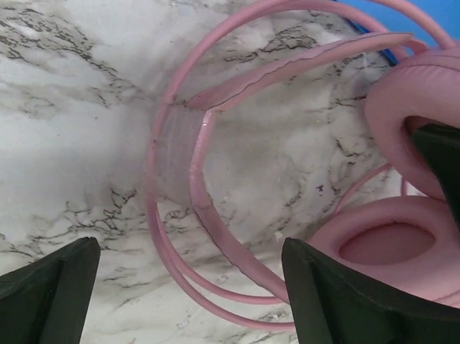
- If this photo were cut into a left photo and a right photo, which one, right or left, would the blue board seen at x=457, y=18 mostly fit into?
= right
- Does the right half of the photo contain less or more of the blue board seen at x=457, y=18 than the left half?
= more
